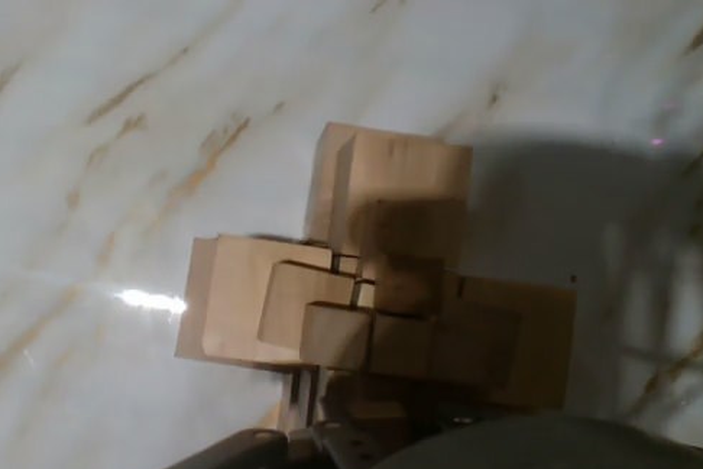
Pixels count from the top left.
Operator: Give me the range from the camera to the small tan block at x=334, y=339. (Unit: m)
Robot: 0.218
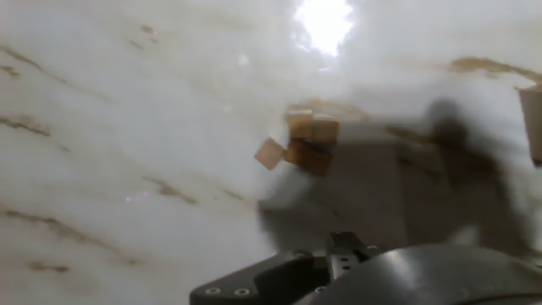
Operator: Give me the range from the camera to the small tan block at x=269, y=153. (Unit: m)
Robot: 0.325
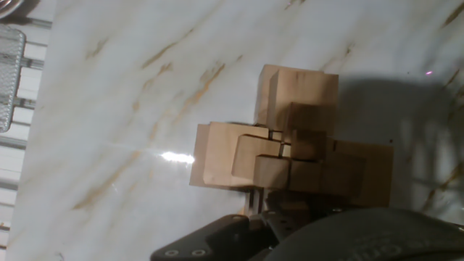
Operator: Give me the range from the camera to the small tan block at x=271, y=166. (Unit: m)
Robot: 0.212
